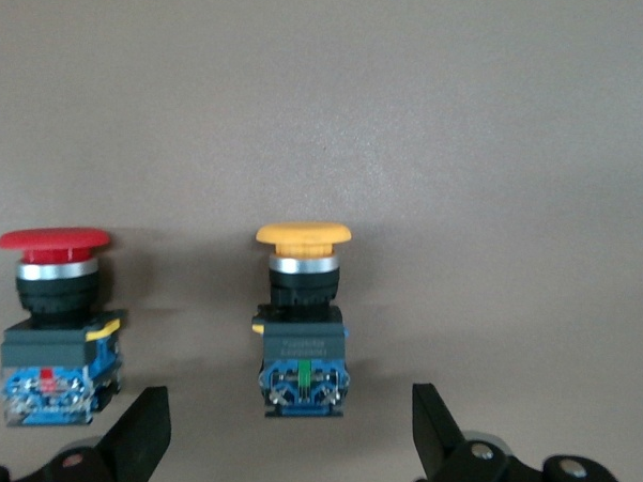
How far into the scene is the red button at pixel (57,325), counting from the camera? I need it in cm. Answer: roughly 16.8 cm
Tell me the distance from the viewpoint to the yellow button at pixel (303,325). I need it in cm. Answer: roughly 17.0 cm
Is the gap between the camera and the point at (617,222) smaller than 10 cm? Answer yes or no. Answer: no
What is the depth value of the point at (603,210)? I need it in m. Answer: roughly 0.199 m
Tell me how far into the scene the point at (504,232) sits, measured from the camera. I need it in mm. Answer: roughly 198 mm
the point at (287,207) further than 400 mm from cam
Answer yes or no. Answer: no
